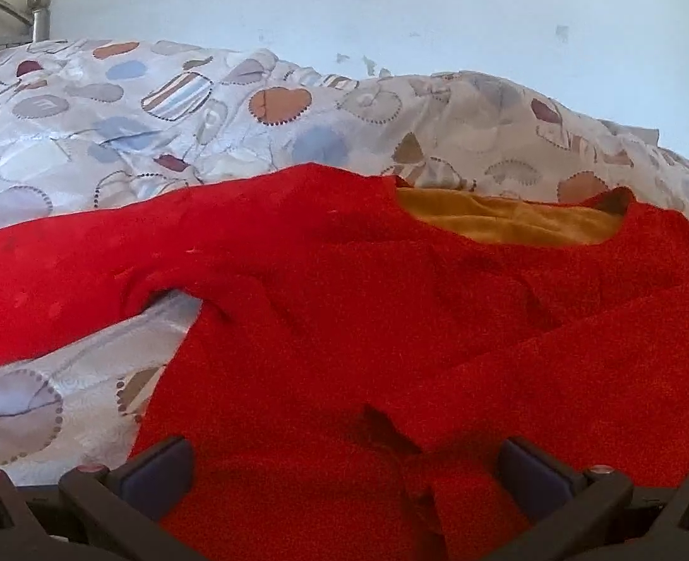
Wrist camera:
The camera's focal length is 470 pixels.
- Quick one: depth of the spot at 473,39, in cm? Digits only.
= 114.1
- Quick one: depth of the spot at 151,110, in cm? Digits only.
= 44.5
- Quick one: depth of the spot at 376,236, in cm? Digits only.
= 25.8
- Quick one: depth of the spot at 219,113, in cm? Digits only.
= 42.3
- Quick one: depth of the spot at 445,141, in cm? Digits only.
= 43.1
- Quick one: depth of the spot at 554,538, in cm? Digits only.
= 6.5
